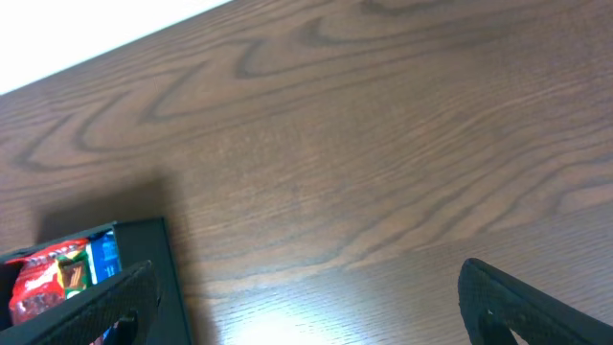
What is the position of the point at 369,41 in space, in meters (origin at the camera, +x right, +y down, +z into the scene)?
(0.074, -0.147, 0.351)

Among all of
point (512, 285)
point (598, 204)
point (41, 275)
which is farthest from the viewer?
point (41, 275)

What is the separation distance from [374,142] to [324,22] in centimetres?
15.3

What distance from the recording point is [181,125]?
0.386 metres

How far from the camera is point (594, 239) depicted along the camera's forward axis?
30.0cm

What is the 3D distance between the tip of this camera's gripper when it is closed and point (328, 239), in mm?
256

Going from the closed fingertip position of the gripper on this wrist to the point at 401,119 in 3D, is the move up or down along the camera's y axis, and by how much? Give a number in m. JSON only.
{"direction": "up", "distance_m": 0.091}

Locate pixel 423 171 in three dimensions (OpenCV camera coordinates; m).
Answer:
(0.129, 0.000, 0.332)

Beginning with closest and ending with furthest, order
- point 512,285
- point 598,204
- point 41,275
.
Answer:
point 512,285
point 598,204
point 41,275

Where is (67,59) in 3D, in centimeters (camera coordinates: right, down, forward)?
(-31.8, -15.0, 41.4)

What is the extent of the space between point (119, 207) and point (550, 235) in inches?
19.25

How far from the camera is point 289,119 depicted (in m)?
0.362

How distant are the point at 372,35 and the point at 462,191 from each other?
0.197 m

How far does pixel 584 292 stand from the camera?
29.9 centimetres

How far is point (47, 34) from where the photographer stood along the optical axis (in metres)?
0.381

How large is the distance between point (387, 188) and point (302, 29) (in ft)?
0.689

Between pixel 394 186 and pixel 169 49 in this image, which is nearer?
pixel 394 186

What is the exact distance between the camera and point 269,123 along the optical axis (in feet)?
1.200

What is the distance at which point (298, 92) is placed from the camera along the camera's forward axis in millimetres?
362

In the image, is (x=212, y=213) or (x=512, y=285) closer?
(x=512, y=285)

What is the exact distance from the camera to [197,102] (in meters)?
0.384

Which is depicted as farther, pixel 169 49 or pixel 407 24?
pixel 169 49

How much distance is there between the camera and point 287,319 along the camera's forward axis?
34.8cm

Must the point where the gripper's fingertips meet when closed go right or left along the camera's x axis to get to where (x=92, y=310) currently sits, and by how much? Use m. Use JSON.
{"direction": "left", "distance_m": 0.048}

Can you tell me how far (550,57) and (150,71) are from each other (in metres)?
0.459

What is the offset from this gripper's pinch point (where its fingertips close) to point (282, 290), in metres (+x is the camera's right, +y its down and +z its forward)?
(-0.024, 0.101, 0.256)

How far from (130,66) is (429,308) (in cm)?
46.1
